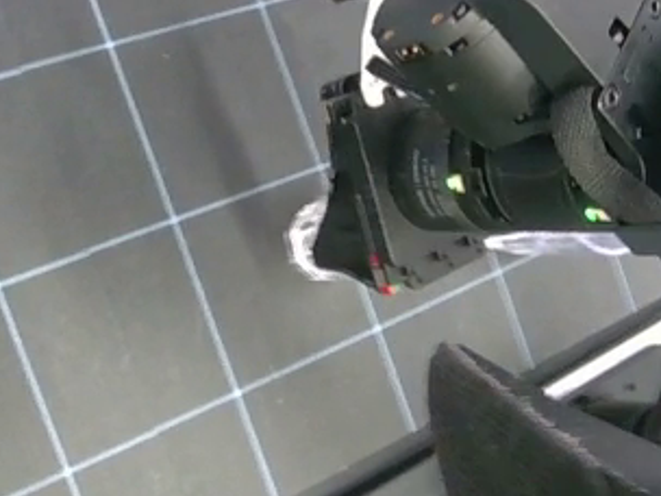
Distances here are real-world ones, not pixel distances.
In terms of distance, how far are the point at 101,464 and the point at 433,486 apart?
0.218 m

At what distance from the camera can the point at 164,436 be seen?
0.477 meters

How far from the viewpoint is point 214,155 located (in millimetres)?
511

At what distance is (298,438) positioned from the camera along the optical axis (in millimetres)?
518

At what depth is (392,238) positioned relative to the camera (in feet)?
1.244

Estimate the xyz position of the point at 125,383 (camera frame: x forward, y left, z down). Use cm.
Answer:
(46.9, 11.5, 7.6)

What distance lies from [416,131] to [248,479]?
0.243 metres

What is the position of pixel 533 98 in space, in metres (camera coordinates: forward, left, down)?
(0.283, -0.063, -0.047)

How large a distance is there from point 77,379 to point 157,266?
79 mm

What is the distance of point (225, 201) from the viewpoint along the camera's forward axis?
0.511m

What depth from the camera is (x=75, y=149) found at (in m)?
0.469

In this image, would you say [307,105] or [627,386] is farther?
[627,386]

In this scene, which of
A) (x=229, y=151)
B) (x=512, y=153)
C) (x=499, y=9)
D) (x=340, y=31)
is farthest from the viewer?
(x=340, y=31)

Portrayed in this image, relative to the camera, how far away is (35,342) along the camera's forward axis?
1.467ft

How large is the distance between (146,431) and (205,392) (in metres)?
0.041

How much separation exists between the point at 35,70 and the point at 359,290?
0.782ft

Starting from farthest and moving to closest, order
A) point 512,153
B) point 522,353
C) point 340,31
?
point 522,353, point 340,31, point 512,153

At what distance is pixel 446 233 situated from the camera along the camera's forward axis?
1.298 feet

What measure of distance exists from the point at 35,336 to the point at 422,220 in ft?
0.719

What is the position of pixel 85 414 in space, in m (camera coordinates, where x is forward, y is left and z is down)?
(0.457, 0.135, 0.092)

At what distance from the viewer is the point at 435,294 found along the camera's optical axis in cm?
57.8

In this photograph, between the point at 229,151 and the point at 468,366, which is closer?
the point at 468,366

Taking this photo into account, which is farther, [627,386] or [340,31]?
[627,386]
